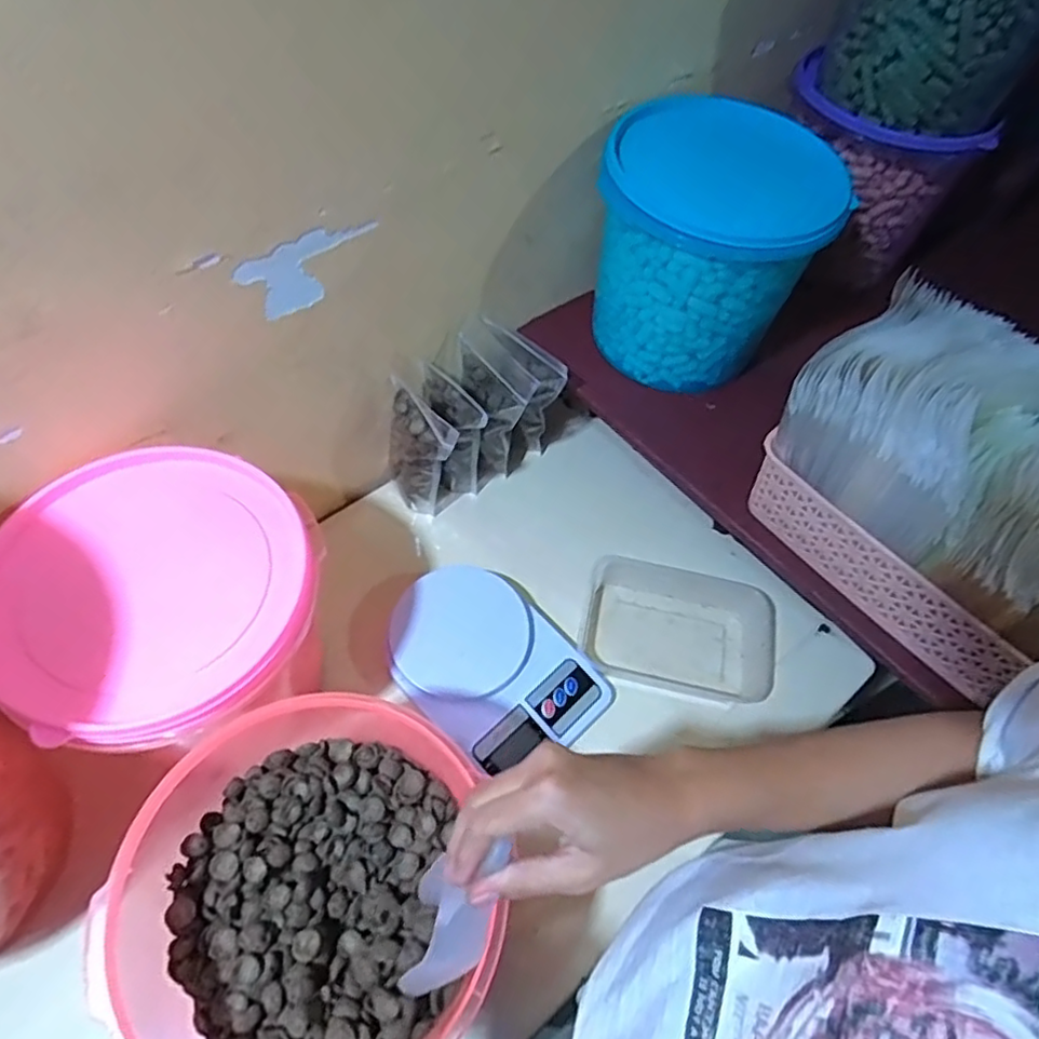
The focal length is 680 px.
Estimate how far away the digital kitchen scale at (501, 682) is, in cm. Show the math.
Opposite edges: (410, 586), (570, 746)
True size ≈ 20.3 cm
Apparent size = √((570 − 410)² + (746 − 586)²) = 226 px
Distance from the camera = focal length × true size / apparent size = 680 × 20.3 / 226 = 61.1 cm
